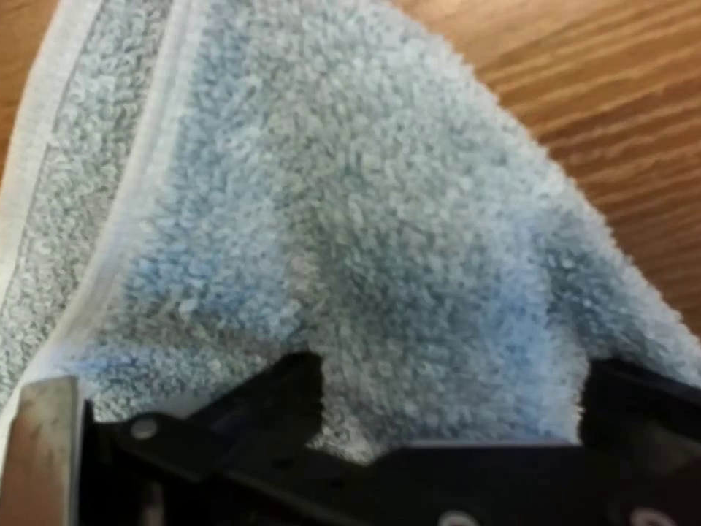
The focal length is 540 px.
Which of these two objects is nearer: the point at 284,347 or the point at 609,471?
the point at 609,471

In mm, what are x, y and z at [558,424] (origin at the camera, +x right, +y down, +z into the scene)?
(51, 40, 132)

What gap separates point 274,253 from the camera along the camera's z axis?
129 mm

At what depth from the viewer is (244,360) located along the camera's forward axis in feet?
0.44

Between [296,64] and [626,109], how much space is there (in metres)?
0.07

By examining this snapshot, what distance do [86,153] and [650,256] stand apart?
0.13 meters

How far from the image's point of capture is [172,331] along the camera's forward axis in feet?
0.43

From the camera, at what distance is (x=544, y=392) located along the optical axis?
130mm

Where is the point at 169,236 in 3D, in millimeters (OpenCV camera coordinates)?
(-42, -6, 125)

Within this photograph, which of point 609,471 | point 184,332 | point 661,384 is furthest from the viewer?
point 184,332

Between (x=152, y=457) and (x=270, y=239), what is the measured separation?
5.7cm

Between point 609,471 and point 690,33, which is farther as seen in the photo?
point 690,33

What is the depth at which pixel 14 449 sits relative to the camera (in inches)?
3.53

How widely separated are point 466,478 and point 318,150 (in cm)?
7.3

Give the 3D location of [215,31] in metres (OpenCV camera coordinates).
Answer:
(-0.029, -0.050, 0.115)

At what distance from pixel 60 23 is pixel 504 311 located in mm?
119

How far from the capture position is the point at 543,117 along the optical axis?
0.392 ft

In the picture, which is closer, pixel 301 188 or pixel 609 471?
pixel 609 471

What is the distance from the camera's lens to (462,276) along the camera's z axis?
12.1cm

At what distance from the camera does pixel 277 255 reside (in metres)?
0.13

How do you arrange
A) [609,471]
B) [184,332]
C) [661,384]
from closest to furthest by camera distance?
[609,471] → [661,384] → [184,332]

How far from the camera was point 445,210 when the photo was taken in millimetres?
118

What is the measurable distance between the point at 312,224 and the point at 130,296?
0.158 feet
